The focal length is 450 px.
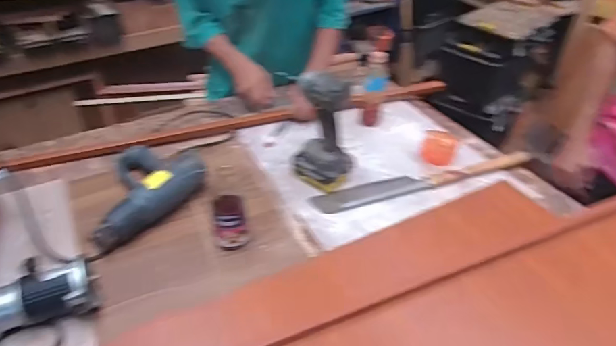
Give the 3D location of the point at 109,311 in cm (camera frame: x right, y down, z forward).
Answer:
(-32.0, 22.4, 72.7)

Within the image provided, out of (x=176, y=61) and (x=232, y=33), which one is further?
(x=176, y=61)

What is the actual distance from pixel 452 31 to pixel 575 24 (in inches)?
26.22

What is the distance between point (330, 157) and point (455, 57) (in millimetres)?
1825

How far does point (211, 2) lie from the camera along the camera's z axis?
3.927 ft

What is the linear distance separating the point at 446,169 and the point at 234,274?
20.75 inches

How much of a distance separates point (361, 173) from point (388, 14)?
1726 mm

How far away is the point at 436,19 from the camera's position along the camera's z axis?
2.458m

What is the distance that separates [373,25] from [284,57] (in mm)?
1363

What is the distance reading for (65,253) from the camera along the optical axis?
84.1cm

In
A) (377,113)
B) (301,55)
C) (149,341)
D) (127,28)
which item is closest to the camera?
(149,341)

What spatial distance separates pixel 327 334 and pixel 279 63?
0.856 metres

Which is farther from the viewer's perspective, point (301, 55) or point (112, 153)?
point (301, 55)

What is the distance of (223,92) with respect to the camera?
1.386m

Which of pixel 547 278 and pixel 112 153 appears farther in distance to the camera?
pixel 112 153

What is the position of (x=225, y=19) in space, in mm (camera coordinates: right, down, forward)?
(-225, -419, 1229)

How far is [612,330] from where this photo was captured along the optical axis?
67.7cm

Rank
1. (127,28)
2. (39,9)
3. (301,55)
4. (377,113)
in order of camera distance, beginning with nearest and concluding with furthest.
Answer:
1. (377,113)
2. (301,55)
3. (39,9)
4. (127,28)

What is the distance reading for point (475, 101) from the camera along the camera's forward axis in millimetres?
2594

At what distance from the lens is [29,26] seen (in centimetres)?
172.9

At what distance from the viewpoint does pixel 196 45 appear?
1261 millimetres

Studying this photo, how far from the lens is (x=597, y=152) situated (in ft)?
3.864

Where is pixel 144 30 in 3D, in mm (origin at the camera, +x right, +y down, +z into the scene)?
(-721, -629, 1985)
